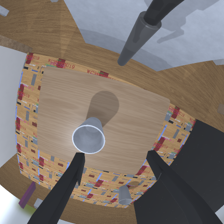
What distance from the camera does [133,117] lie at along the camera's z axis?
34.9cm

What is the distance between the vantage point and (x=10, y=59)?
0.920 feet

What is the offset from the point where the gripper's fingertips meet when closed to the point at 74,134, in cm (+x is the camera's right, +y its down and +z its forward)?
(-10.1, 0.3, 13.2)

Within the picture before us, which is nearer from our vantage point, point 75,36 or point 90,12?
point 90,12

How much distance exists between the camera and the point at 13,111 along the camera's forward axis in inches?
17.07

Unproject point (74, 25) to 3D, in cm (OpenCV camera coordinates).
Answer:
(-38.3, -96.3, 80.6)

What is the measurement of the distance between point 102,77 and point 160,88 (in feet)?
3.068

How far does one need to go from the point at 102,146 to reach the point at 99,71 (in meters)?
0.222

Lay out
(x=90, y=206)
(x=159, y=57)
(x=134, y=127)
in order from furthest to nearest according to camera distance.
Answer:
(x=90, y=206) → (x=159, y=57) → (x=134, y=127)

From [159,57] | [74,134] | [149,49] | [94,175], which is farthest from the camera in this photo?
[159,57]

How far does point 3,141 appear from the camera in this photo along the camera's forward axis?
1.212 feet

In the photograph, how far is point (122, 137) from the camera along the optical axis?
0.365m

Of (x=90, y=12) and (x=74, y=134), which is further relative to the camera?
(x=90, y=12)

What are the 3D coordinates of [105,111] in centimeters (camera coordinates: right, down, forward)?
(-2.2, -0.4, 33.7)

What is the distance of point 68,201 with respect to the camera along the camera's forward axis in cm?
149.3

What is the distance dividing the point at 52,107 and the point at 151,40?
0.633 metres

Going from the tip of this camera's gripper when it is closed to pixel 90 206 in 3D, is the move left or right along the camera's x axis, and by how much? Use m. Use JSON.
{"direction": "left", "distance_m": 0.409}

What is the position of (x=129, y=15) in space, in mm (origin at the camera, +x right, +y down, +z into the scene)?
(100, -446, 327)

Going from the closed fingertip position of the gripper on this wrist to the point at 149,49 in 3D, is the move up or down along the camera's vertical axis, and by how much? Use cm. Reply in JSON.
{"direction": "up", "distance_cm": 48.7}

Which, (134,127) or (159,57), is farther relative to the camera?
(159,57)

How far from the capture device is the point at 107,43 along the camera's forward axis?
766mm

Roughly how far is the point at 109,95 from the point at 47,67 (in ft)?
0.796

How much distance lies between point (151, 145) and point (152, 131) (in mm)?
63

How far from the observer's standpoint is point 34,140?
0.351 m

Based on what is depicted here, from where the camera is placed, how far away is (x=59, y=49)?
34.05 inches

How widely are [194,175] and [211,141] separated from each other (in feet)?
0.569

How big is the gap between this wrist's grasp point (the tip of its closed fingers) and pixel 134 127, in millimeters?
254
